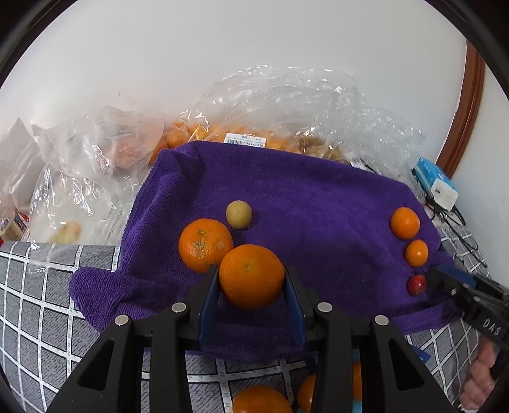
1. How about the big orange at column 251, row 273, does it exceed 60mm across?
no
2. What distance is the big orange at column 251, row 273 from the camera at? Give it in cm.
10
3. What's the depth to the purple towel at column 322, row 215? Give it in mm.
204
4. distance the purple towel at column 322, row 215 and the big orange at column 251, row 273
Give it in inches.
5
